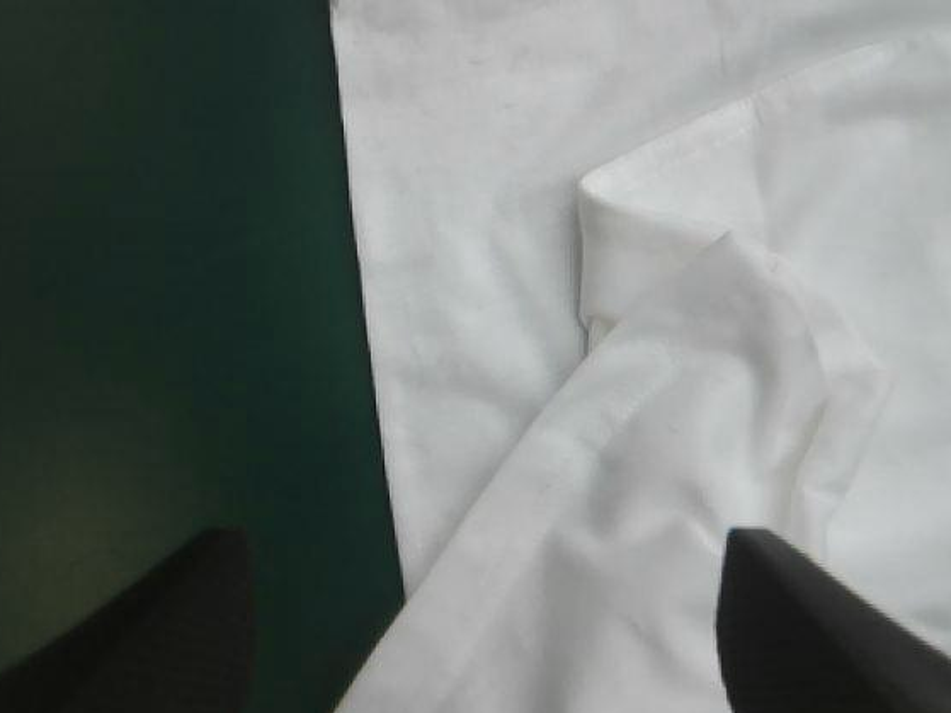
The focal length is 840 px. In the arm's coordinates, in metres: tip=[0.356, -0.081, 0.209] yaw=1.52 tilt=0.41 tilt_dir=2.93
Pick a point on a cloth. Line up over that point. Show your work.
Cloth: pixel (819, 245)
Spot straight below the gripper: (460, 493)
Gap right in the picture ≈ 0.110 m
Gap up in the picture ≈ 0.072 m
Picture right, in the arm's axes = (cos(yaw), sin(yaw)) = (cos(1.52), sin(1.52)) = (0.051, 0.999)
Picture up, in the arm's axes = (-sin(yaw), cos(yaw)) = (-0.999, 0.051)
Move = gap right * picture right + gap up * picture up = 0.110 * (0.051, 0.999) + 0.072 * (-0.999, 0.051) = (-0.066, 0.114) m
Target = tip + move = (0.356, -0.081) + (-0.066, 0.114) = (0.290, 0.033) m
Distance to move = sqrt((-0.066)^2 + 0.114^2) = 0.132 m
Already lined up (within 0.02 m)? 0.132 >= 0.02, so no
